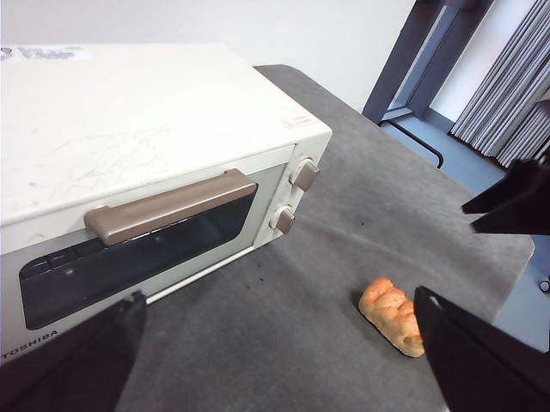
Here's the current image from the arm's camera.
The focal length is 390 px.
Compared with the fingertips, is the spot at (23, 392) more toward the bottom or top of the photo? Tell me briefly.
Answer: The spot at (23, 392) is nearer the bottom of the photo than the fingertips.
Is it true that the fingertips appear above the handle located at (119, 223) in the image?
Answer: No.
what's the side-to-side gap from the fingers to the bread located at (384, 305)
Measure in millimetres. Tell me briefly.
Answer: 132 millimetres to the right, roughly.
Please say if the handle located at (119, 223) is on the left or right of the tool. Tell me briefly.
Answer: Left.
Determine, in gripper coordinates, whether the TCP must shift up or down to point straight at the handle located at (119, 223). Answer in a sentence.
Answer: Move down.
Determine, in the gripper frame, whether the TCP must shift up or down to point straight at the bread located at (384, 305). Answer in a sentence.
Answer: It's down.
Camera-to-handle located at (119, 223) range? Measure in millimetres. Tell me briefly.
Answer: 257 millimetres or so.
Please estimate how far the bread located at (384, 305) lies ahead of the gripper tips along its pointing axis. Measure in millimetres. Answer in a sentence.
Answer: The bread located at (384, 305) is 323 millimetres ahead.
